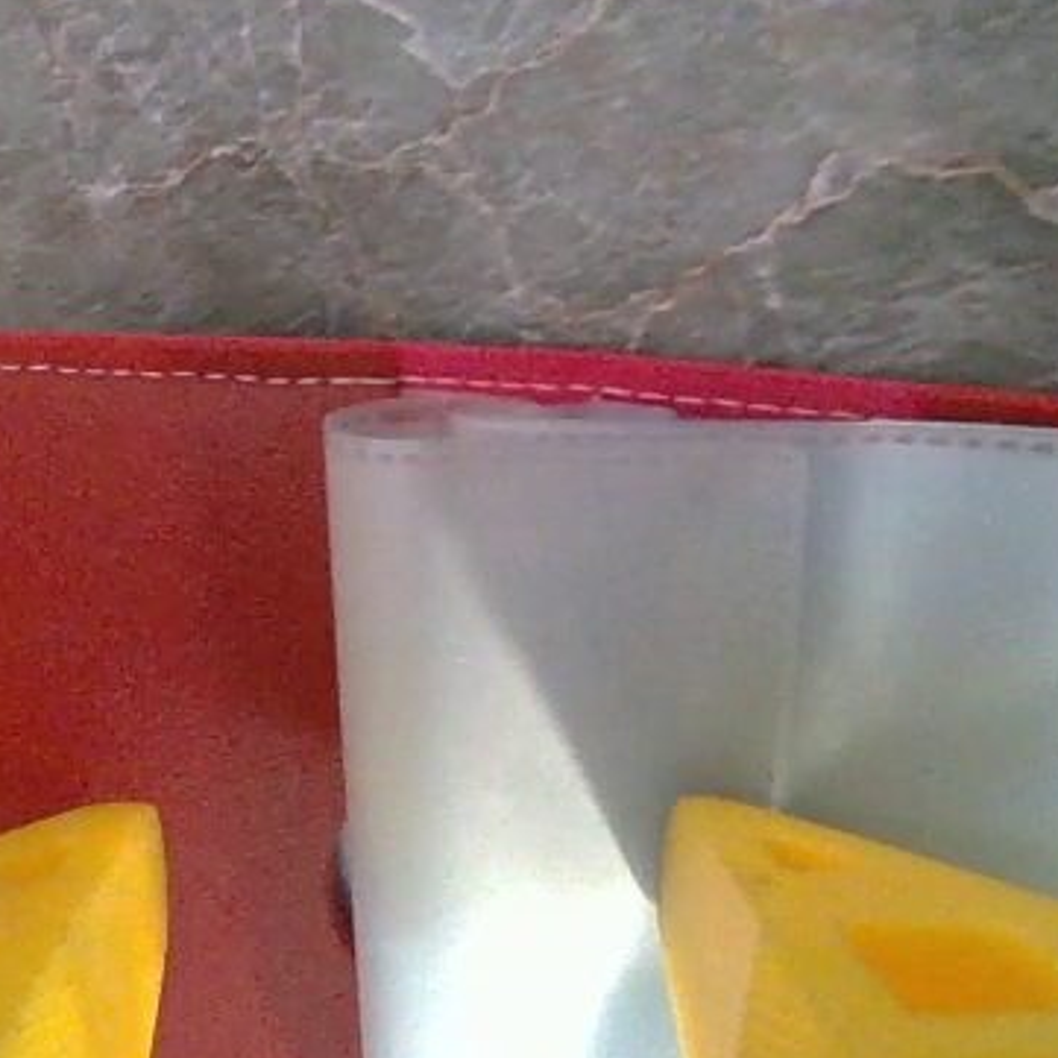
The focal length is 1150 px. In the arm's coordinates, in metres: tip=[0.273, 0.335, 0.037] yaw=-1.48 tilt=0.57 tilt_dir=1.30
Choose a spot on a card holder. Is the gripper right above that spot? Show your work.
Card holder: pixel (965, 643)
Going straight down, the gripper lands at: (429, 834)
Offset right in the picture ≈ 0.038 m
Offset up in the picture ≈ 0.023 m
Picture right, in the arm's axes = (cos(yaw), sin(yaw)) = (cos(-1.48), sin(-1.48)) = (0.091, -0.996)
Picture up, in the arm's axes = (-sin(yaw), cos(yaw)) = (0.996, 0.091)
Move = offset right × picture right + offset up × picture up = 0.038 × (0.091, -0.996) + 0.023 × (0.996, 0.091) = (0.026, -0.036) m
Goal = tip + move = (0.273, 0.335) + (0.026, -0.036) = (0.299, 0.299) m
Distance to move = √(0.026² + (-0.036)²) = 0.044 m
Lined up (within 0.02 m)? 0.044 ≥ 0.02, so no
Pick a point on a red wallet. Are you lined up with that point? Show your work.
Red wallet: pixel (86, 517)
Going straight down, the gripper lands at: (429, 834)
Offset right in the picture ≈ -0.037 m
Offset up in the picture ≈ 0.021 m
Picture right, in the arm's axes = (cos(yaw), sin(yaw)) = (cos(-1.48), sin(-1.48)) = (0.091, -0.996)
Picture up, in the arm's axes = (-sin(yaw), cos(yaw)) = (0.996, 0.091)
Move = offset right × picture right + offset up × picture up = -0.037 × (0.091, -0.996) + 0.021 × (0.996, 0.091) = (0.018, 0.039) m
Goal = tip + move = (0.273, 0.335) + (0.018, 0.039) = (0.291, 0.374) m
Distance to move = √(0.018² + 0.039²) = 0.043 m
Lined up (within 0.02 m)? 0.043 ≥ 0.02, so no
